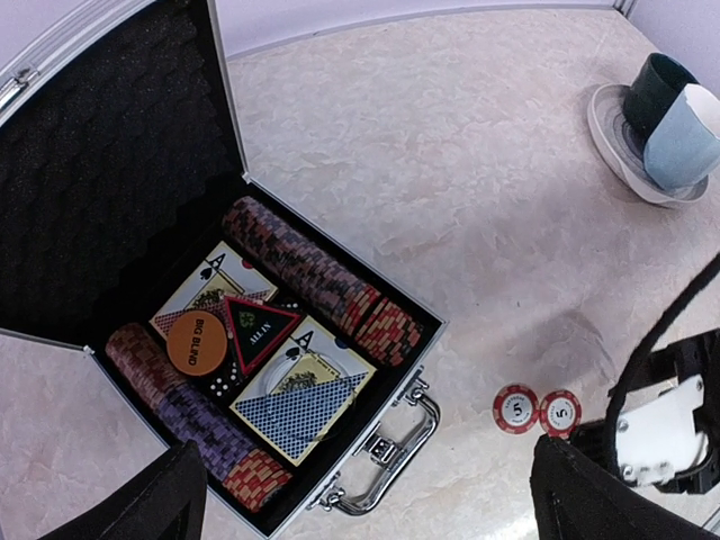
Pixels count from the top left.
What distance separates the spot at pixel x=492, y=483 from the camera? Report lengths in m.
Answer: 0.264 m
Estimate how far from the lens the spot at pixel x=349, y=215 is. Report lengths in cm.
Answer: 35.0 cm
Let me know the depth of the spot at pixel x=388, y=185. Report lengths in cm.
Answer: 36.2 cm
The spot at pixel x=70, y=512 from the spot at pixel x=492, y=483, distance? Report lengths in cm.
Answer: 36.3 cm
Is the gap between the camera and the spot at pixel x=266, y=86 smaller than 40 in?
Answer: yep
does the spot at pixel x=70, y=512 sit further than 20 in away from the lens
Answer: nope
